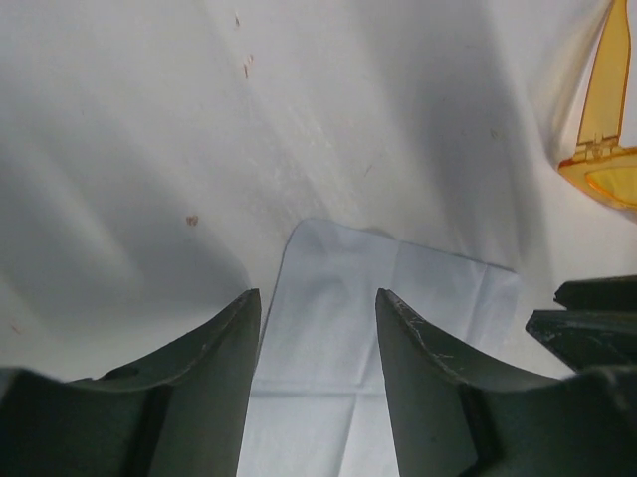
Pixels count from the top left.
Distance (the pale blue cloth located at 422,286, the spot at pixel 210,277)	9.8 centimetres
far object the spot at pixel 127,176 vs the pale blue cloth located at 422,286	the pale blue cloth located at 422,286
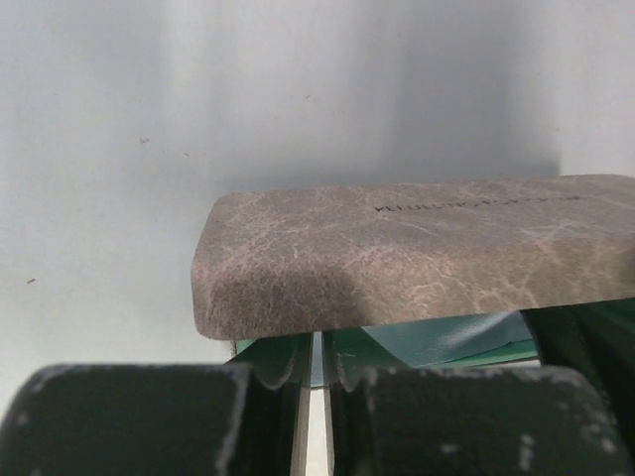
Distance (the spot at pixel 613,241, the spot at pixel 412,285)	4.9 centimetres
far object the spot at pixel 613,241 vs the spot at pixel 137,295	the spot at pixel 137,295
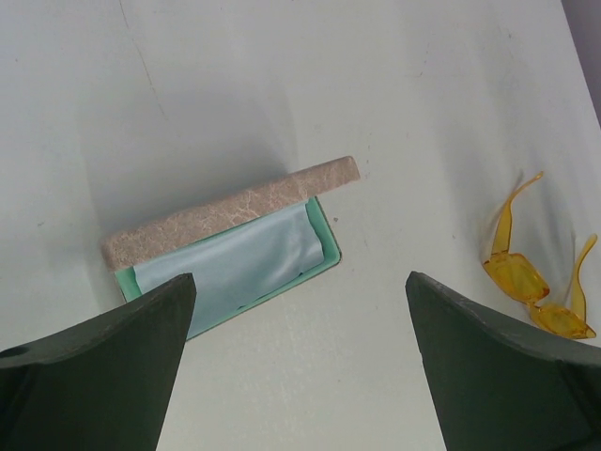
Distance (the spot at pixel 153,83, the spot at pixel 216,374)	21.9 centimetres
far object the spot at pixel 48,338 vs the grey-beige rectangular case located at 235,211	the grey-beige rectangular case located at 235,211
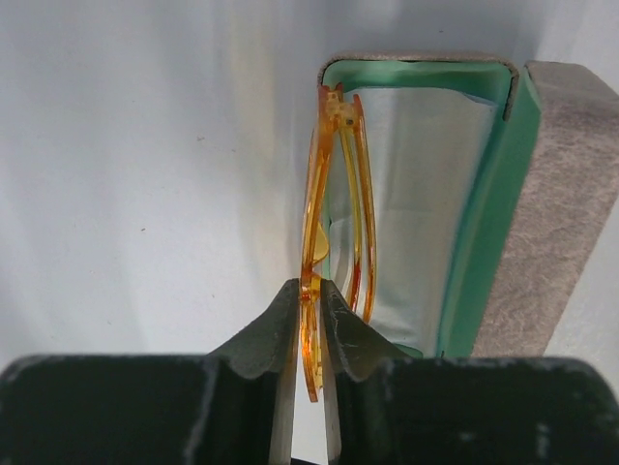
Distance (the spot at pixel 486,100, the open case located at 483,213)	4.1 centimetres
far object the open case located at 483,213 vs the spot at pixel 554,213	the open case located at 483,213
